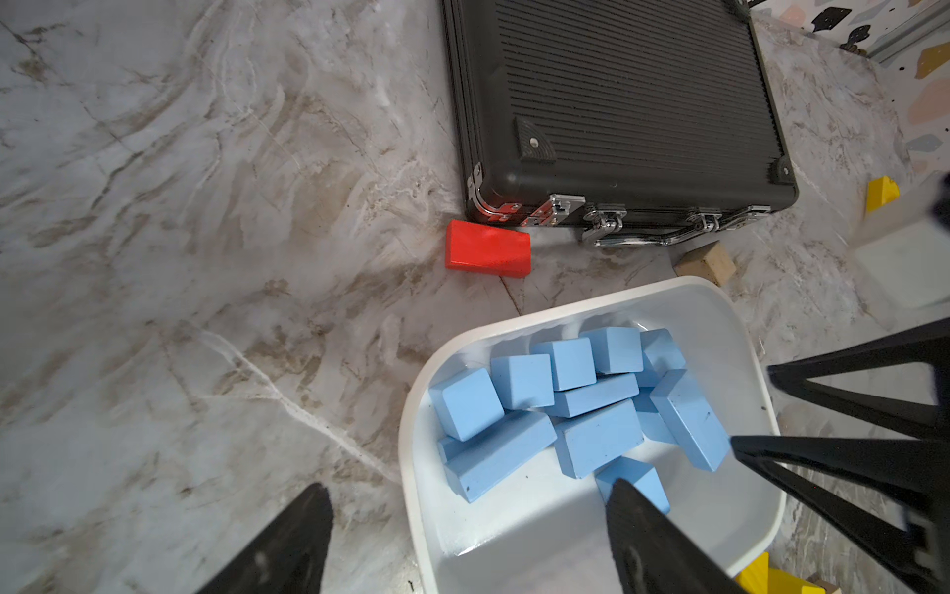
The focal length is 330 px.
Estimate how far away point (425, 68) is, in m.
0.25
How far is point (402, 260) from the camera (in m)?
0.22
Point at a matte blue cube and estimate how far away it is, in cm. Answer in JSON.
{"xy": [466, 403], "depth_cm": 18.8}
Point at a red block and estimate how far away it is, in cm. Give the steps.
Position in the image: (490, 250)
Endpoints: (446, 243), (531, 254)
Size in pixels = sqrt((531 - 446)**2 + (254 - 243)**2) = 86 px
True size ~ 6.2 cm
Distance = focal length * true size / size in pixels = 330 * 6.2 / 86 = 23.8 cm
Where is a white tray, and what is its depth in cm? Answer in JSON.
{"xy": [519, 541], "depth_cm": 21.5}
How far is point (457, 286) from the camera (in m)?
0.23
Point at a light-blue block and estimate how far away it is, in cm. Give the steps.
Position in the image: (678, 397)
Endpoints: (671, 433), (711, 409)
Size in pixels = sqrt((711 - 671)**2 + (433 - 409)**2) = 47 px
True size ~ 3.2 cm
Distance = focal length * true size / size in pixels = 330 * 3.2 / 47 = 22.5 cm
